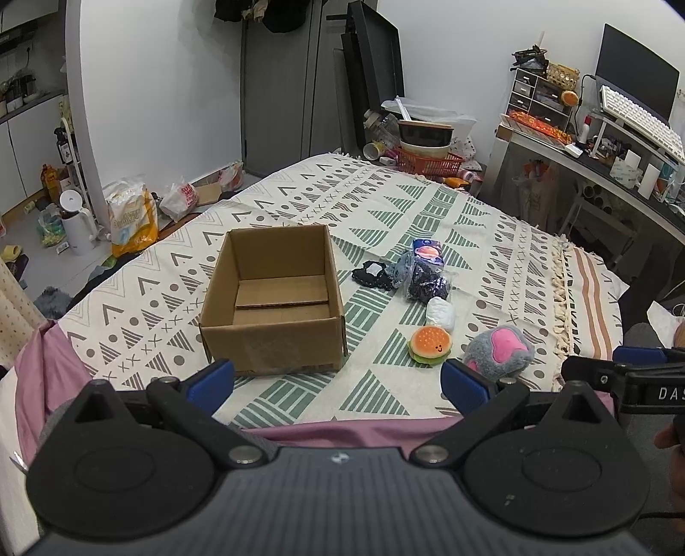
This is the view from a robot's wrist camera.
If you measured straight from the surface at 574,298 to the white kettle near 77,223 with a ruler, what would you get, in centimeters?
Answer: 176.6 centimeters
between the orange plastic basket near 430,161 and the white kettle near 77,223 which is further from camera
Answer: The white kettle
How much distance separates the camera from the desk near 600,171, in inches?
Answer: 23.0 inches
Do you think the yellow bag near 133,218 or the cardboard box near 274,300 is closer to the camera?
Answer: The cardboard box
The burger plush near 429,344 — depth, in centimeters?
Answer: 39.0 centimeters
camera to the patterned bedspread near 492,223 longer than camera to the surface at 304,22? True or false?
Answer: False
